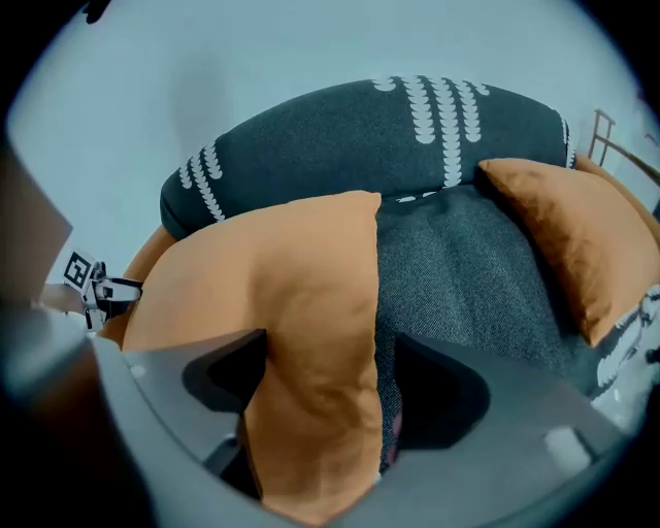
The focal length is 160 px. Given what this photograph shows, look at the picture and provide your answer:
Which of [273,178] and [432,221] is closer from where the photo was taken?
[432,221]

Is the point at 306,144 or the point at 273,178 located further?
the point at 273,178

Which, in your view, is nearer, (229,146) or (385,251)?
(385,251)

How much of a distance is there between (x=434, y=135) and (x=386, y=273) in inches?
13.08

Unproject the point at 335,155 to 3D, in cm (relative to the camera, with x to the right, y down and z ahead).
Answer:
(0.8, -22.6, 30.6)

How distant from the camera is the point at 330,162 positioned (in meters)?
0.316

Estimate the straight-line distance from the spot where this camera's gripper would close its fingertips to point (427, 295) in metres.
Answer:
0.141

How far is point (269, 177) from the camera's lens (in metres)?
0.343

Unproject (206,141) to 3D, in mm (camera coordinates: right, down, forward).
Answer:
(-367, -342, 319)

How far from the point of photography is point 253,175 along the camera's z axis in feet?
1.116

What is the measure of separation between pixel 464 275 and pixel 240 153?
0.510 metres

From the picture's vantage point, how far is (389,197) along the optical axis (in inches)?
14.03

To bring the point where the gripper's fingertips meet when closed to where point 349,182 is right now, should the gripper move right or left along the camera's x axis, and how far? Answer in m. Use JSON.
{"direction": "right", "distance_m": 0.047}

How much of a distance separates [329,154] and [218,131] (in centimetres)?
34.0

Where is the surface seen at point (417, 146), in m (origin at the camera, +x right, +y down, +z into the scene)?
(0.187, -0.244, 0.274)

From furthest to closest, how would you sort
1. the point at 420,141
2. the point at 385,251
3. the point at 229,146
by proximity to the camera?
the point at 229,146
the point at 420,141
the point at 385,251

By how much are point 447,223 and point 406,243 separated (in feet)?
0.301

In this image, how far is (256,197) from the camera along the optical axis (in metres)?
0.373

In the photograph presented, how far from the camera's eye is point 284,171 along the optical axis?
0.333 m

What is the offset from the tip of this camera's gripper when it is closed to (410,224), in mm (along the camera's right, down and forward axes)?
(144, -112, 143)

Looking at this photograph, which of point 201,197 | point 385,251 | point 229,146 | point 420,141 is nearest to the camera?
point 385,251

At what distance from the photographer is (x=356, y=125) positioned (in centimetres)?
26.6

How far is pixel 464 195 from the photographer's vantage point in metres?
0.262

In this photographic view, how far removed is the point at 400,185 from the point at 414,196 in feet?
0.166

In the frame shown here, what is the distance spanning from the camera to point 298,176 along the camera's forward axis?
33.9cm

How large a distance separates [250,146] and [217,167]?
0.116 meters
